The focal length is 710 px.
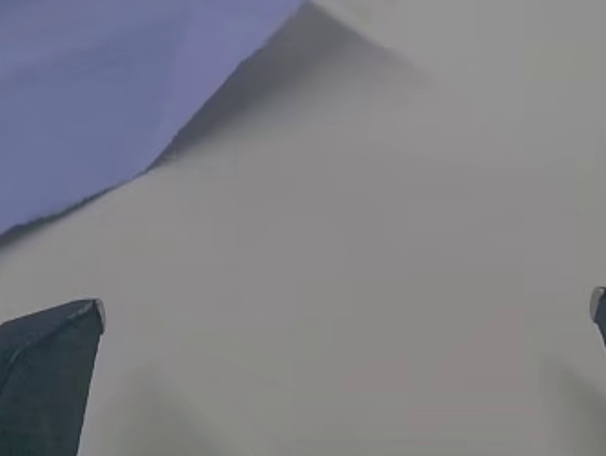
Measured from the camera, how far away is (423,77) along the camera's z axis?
0.594ft

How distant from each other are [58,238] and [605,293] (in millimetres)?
101

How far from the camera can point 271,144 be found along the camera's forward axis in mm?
163

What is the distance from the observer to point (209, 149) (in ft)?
0.53

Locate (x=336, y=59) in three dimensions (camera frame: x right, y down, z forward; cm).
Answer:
(0.9, -4.3, 18.3)

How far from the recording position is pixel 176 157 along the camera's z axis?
0.16m

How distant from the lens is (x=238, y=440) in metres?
0.11

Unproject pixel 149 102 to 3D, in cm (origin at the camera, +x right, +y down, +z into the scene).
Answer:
(-3.6, -2.9, 16.5)

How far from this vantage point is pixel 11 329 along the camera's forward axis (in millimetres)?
83

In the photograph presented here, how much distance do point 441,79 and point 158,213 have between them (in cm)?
8.1

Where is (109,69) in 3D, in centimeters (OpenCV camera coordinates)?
(-4.7, -3.9, 17.4)

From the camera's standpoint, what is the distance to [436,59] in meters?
0.19

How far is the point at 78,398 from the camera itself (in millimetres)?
91

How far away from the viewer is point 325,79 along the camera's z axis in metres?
0.18
